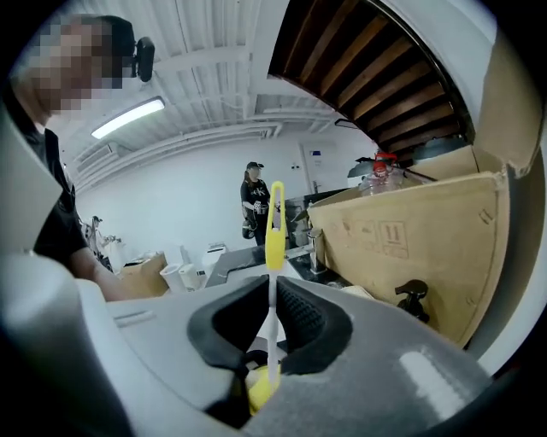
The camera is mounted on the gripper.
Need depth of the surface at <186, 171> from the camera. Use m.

2.17 m.

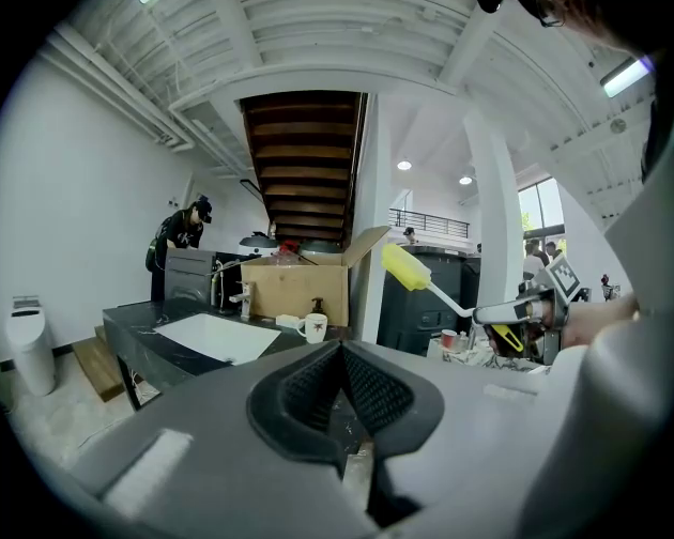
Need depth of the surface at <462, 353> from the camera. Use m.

0.60 m.

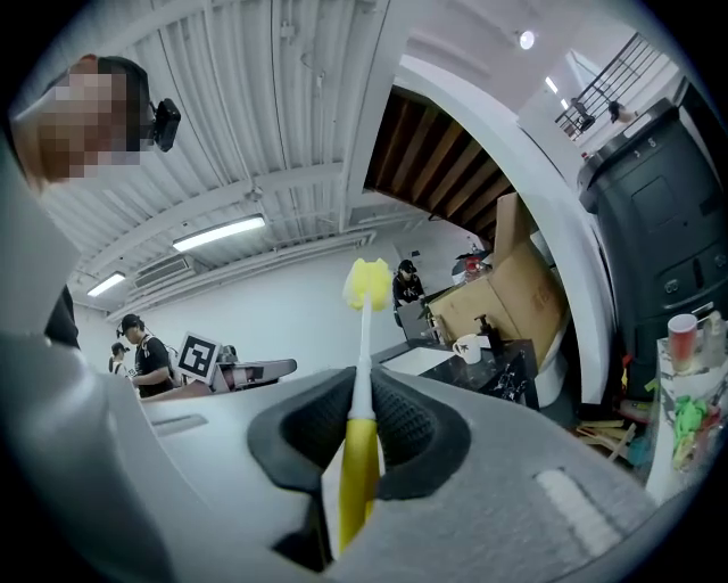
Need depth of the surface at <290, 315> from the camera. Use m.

2.73 m.

